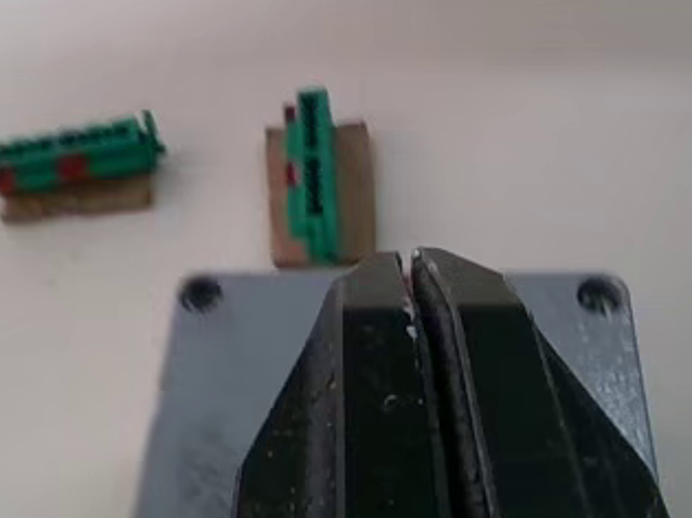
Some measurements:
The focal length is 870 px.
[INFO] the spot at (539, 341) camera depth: 7.5 cm
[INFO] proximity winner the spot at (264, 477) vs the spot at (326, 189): The spot at (264, 477)
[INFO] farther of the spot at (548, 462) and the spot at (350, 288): The spot at (350, 288)
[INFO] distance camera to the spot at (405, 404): 6.6 cm
